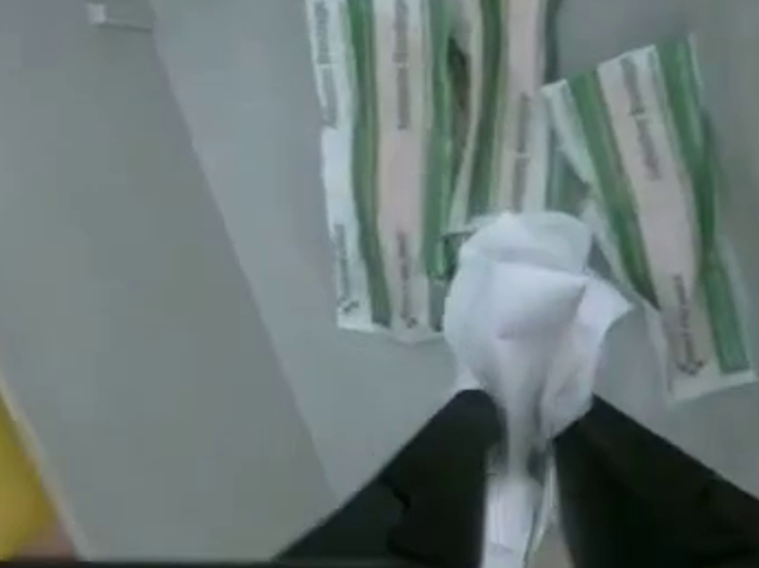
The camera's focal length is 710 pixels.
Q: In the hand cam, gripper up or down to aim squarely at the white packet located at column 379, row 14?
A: Up, in its own frame.
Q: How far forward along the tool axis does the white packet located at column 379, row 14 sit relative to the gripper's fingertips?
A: About 8.1 centimetres.
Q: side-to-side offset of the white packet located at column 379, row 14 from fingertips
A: Looks like 2.7 centimetres to the left.
